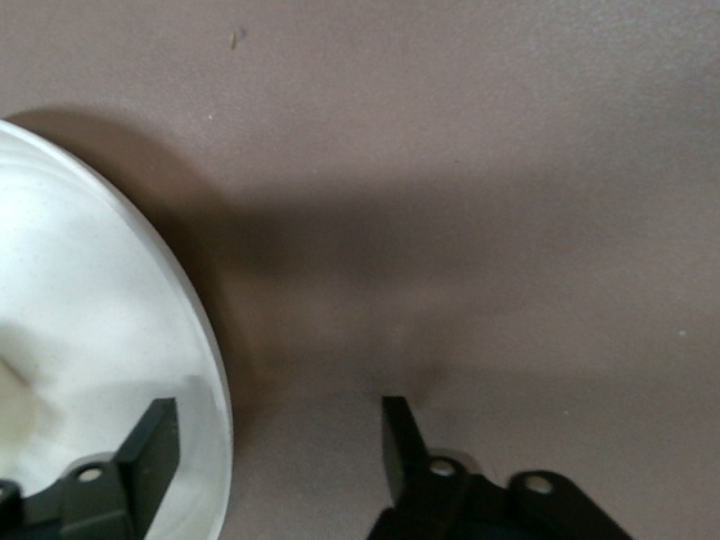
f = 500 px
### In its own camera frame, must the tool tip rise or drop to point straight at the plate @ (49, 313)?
up

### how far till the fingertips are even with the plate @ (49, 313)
approx. 3.6cm

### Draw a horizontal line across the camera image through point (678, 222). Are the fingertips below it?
yes

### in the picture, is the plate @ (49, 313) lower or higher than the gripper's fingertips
higher

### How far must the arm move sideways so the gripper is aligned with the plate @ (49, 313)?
left: 9.2cm

